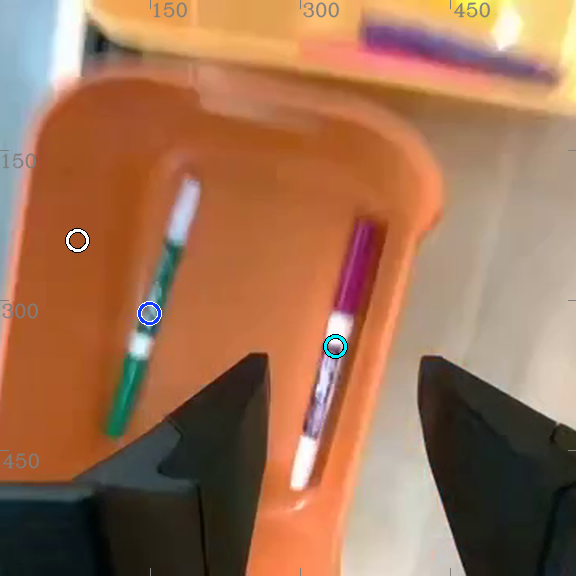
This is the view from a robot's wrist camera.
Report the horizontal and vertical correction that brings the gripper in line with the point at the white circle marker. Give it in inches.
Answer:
You'd go 4.1in left and 0.1in up.
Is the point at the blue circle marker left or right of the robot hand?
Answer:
For the point at the blue circle marker, it's left.
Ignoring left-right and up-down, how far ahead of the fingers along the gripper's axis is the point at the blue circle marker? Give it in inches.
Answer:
5.3in in the pointing direction.
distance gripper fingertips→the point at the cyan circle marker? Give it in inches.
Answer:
approx 5.2in
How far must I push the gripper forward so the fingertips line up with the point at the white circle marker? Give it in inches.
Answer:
Around 4.3in to go.
